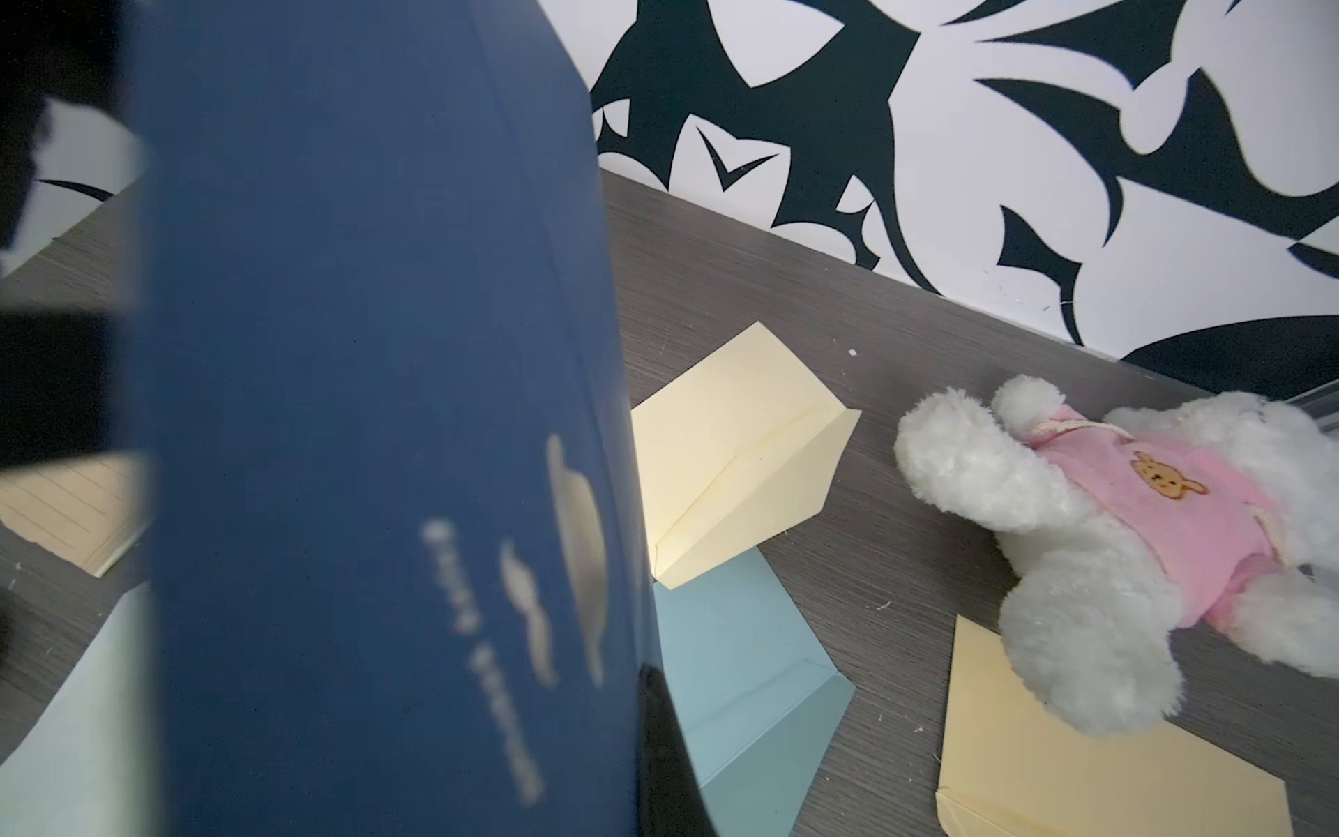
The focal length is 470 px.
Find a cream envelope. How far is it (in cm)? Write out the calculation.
Pixel: (741, 431)
Opposite edges: (676, 379), (782, 530)
Apparent span = sqrt((782 - 676)**2 + (530 - 379)**2) = 184 px
True span ~ 14.8 cm
Depth = focal length * true span / apparent span = 470 * 14.8 / 184 = 37.8 cm
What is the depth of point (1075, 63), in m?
0.34
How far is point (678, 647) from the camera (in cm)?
31.6
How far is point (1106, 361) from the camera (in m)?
0.46
